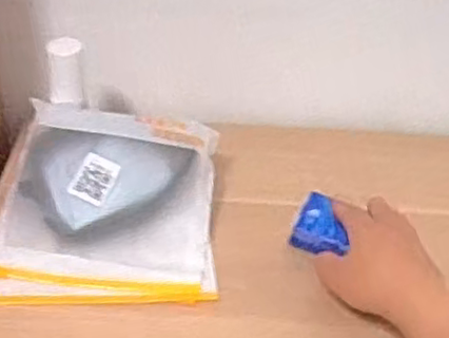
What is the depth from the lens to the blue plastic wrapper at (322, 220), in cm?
58.6
